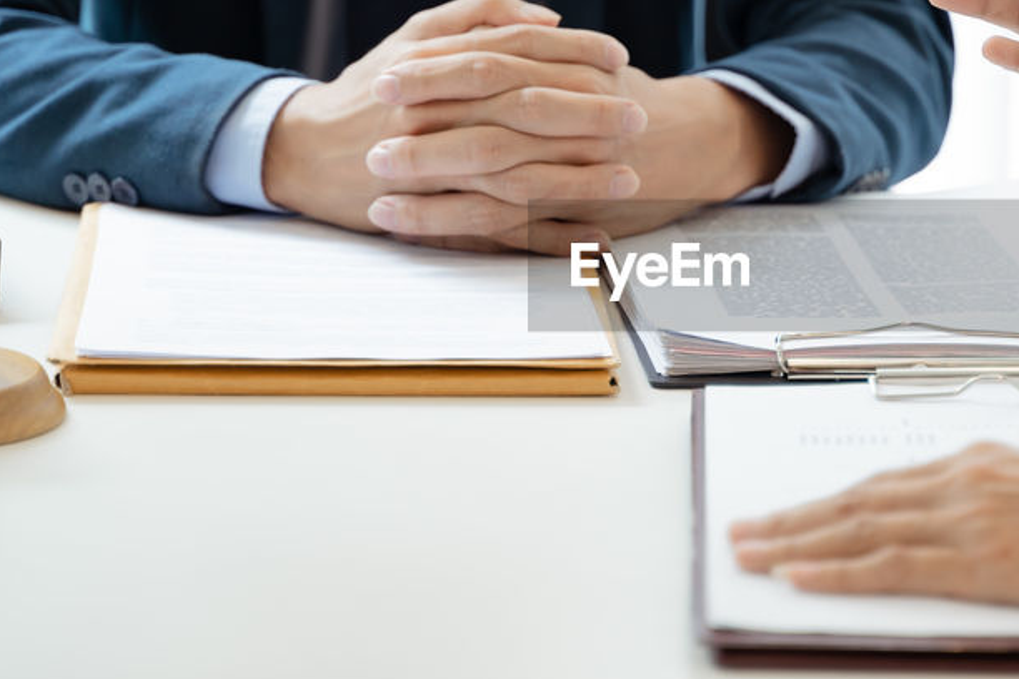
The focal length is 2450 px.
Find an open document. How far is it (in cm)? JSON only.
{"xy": [312, 312], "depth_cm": 99.0}
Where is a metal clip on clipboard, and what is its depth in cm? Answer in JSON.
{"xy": [939, 371], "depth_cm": 94.5}
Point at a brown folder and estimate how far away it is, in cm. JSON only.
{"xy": [1013, 649], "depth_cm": 74.5}
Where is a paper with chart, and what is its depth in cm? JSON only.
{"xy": [921, 431], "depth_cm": 88.5}
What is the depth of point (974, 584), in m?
0.76
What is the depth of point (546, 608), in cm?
77.2
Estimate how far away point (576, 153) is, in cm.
109.7
